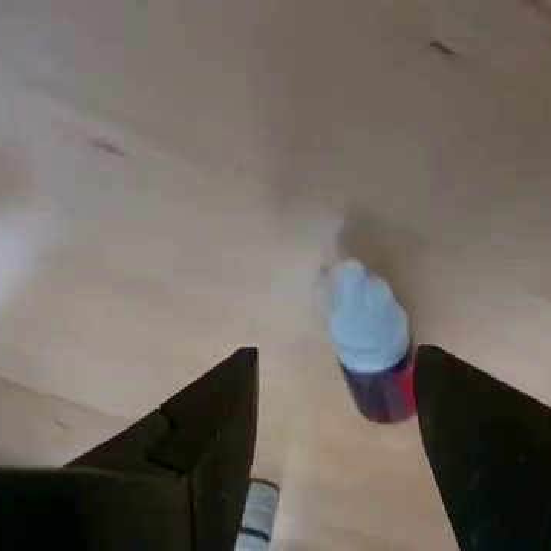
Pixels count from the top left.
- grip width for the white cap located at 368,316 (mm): 18
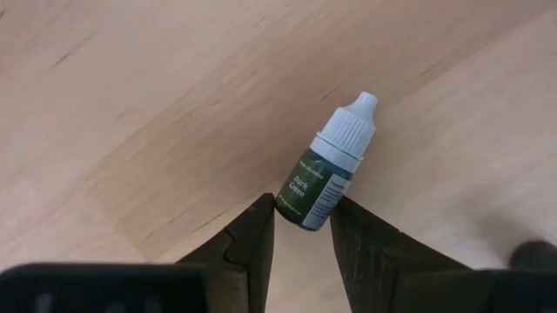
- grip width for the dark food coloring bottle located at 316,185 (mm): 17
